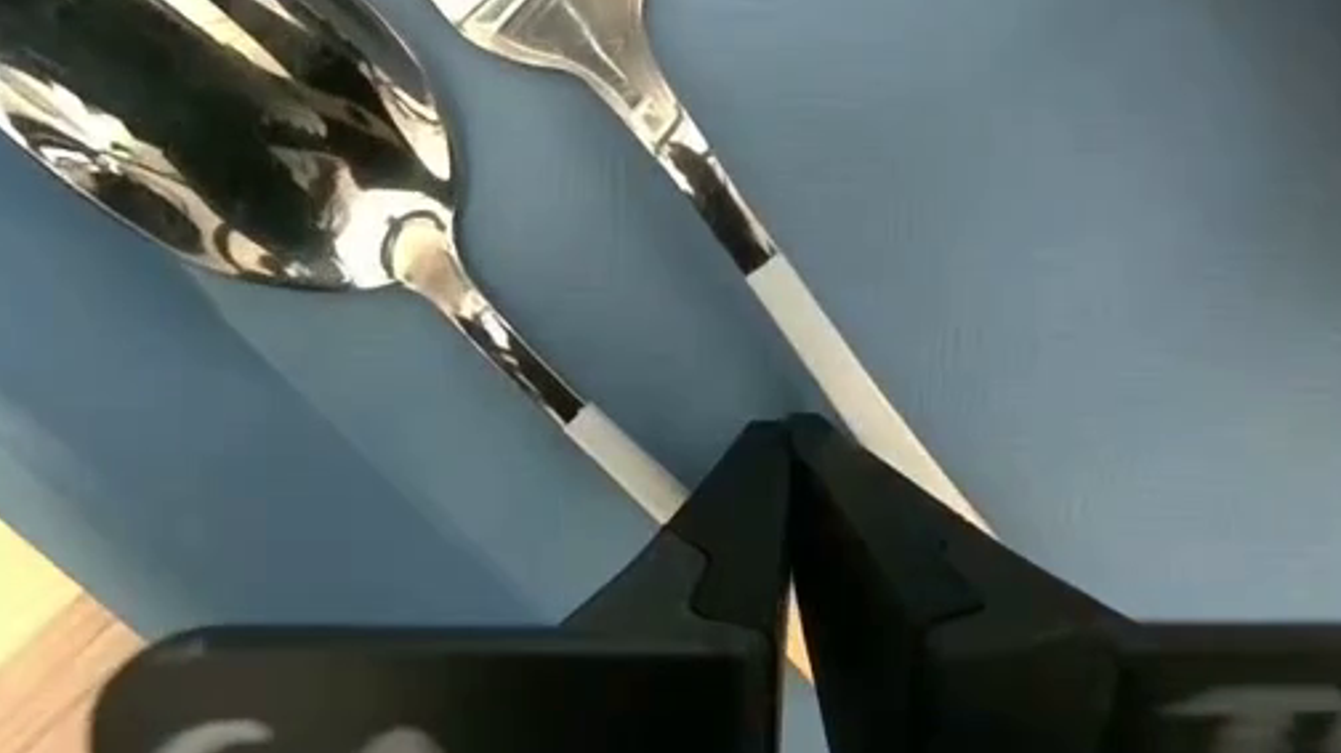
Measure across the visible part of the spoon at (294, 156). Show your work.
True size ≈ 3.2 cm
Endpoints: (219, 269), (381, 25)
Size in pixels = √((381 - 219)² + (269 - 25)²) = 293 px
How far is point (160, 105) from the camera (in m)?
0.087
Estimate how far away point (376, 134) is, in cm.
9.2
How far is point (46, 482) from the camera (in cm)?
8.8
